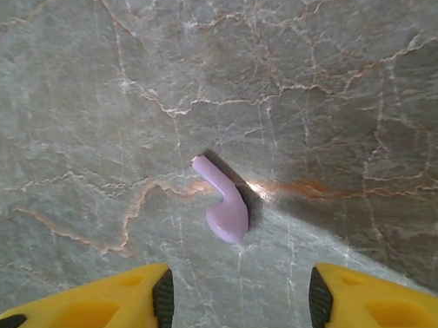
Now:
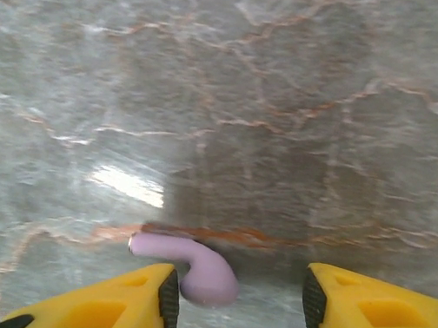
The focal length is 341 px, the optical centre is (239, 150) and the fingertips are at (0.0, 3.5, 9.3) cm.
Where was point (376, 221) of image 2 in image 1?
[427, 172]
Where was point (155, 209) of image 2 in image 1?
[234, 165]
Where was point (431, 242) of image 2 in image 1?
out of view
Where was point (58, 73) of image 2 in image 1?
[167, 61]
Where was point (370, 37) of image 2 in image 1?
out of view
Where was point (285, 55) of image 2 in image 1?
[333, 25]
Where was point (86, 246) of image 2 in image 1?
[185, 197]
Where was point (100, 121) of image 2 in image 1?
[194, 95]
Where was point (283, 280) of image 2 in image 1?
[341, 230]
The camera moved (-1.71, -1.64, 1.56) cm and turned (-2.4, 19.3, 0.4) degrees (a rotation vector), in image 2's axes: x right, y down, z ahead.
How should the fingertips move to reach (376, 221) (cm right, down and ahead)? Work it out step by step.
Same point in image 1: (427, 172)
Lens distortion: small
Corrected for the turn = (427, 172) rotated by (2.4, -19.3, -0.4) degrees = (296, 155)
Disparity in x = 296 − 376 = -80 px
Pixels from centre = 296 − 239 = 57 px
Depth = (focal length × move right − pixels from centre × move ahead) ÷ disparity = (341 × (-1.71) − 57 × 1.56) ÷ (-80) = (-583.11 − 88.92) ÷ (-80) = -672.03 ÷ (-80) = 8.4 cm
Right of the camera = (x − centre x) × depth ÷ focal length = (376 − 239) × 8.4 ÷ 341 = 3.4 cm
Down from the camera = (y − centre y) × depth ÷ focal length = (221 − 150) × 8.4 ÷ 341 = 1.7 cm
From the fingertips = (right, down, depth) − fingertips = (3.4, 1.7, 8.4) − (0.0, 3.5, 9.3) = (3.4, -1.8, -0.9) cm
Between the fingers? no
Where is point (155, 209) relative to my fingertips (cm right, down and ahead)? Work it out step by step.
Same point in image 1: (234, 165)
Lens distortion: small
Corrected for the turn = (234, 165) rotated by (2.4, -19.3, -0.4) degrees = (114, 152)
Disparity in y = 152 − 209 = -57 px
Pixels from centre = 152 − 150 = 2 px
Depth = (focal length × move down − pixels from centre × move ahead) ÷ disparity = (341 × (-1.64) − 2 × 1.56) ÷ (-57) = (-559.24 − 3.12) ÷ (-57) = -562.36 ÷ (-57) = 9.9 cm
Right of the camera = (x − centre x) × depth ÷ focal length = (155 − 239) × 9.9 ÷ 341 = -2.4 cm
Down from the camera = (y − centre y) × depth ÷ focal length = (209 − 150) × 9.9 ÷ 341 = 1.7 cm
From the fingertips = (right, down, depth) − fingertips = (-2.4, 1.7, 9.9) − (0.0, 3.5, 9.3) = (-2.4, -1.8, 0.6) cm
Between the fingers? maybe
